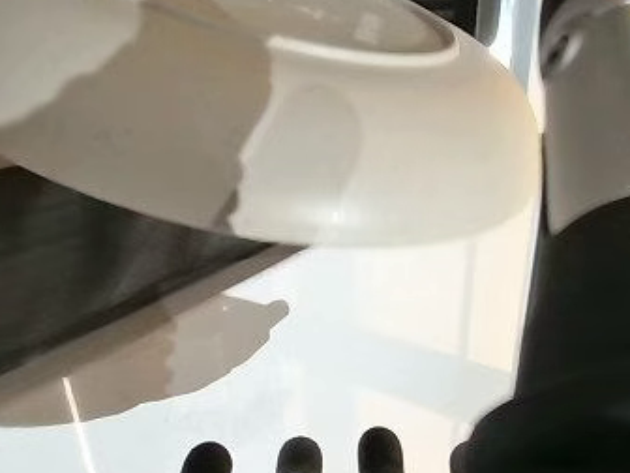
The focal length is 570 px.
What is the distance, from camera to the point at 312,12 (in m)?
0.217

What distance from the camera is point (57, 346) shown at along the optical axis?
0.172 m

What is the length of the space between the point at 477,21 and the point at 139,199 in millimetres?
312

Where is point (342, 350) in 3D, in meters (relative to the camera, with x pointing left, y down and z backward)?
(-0.015, 0.063, -0.309)

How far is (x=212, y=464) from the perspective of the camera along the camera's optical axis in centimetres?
13.3

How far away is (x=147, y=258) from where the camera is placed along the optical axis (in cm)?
20.8

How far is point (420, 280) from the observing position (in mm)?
379

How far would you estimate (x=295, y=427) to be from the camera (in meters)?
0.281

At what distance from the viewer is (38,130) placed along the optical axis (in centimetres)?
13.0

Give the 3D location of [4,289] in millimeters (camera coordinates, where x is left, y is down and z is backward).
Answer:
(89, 16, -167)

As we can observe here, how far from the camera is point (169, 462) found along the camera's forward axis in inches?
8.41
